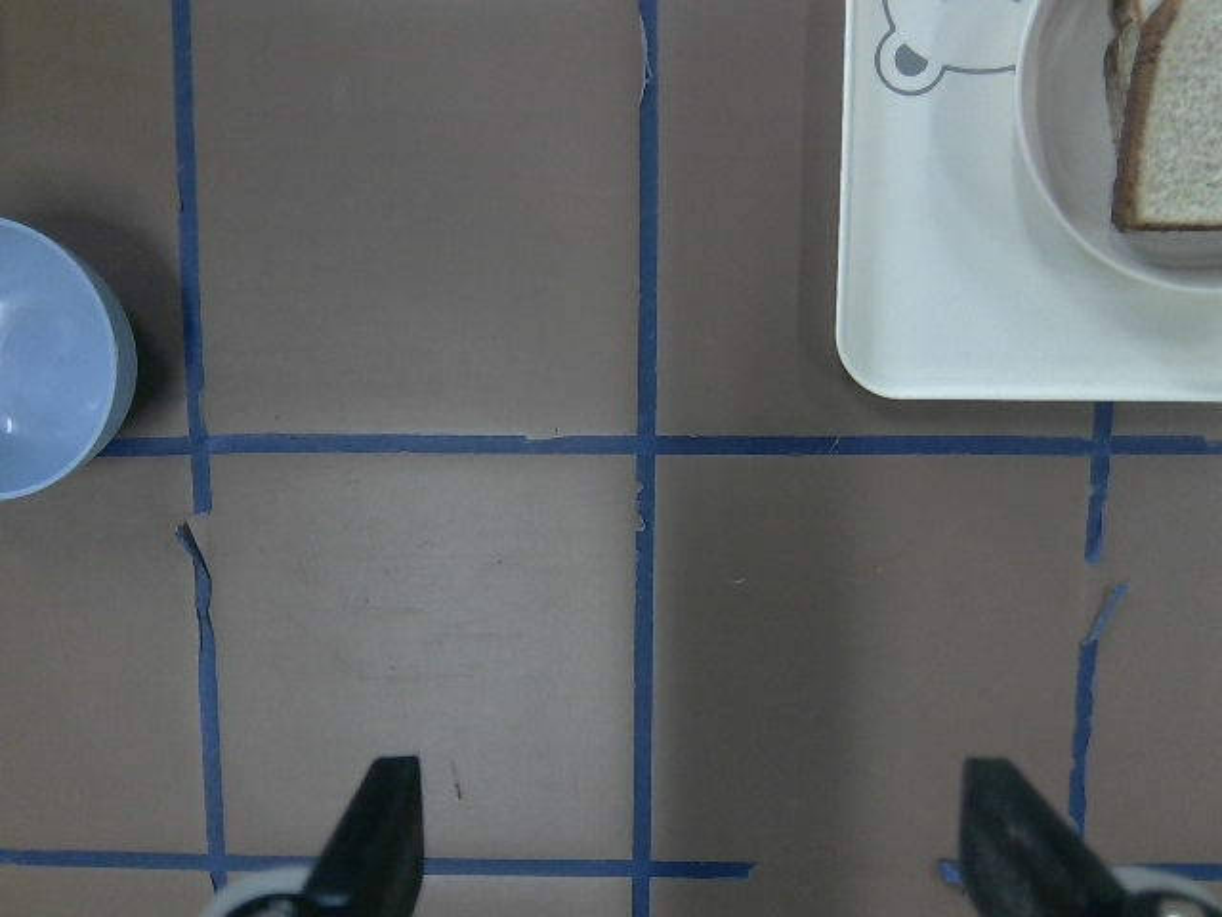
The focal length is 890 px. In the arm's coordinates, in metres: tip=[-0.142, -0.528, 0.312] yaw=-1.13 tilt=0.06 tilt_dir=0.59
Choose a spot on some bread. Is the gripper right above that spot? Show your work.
Bread: pixel (1169, 170)
Spot straight below the gripper: (649, 535)
Gap right in the image ≈ 0.251 m
Gap up in the image ≈ 0.176 m
Image right, in the arm's axes = (cos(yaw), sin(yaw)) = (cos(-1.13), sin(-1.13)) = (0.427, -0.904)
Image up, in the arm's axes = (-sin(yaw), cos(yaw)) = (0.904, 0.427)
Move = gap right × image right + gap up × image up = 0.251 × (0.427, -0.904) + 0.176 × (0.904, 0.427) = (0.266, -0.152) m
Target = tip + move = (-0.142, -0.528) + (0.266, -0.152) = (0.124, -0.680) m
Distance to move = √(0.266² + (-0.152)²) = 0.306 m
Lined up (within 0.02 m)? 0.306 ≥ 0.02, so no
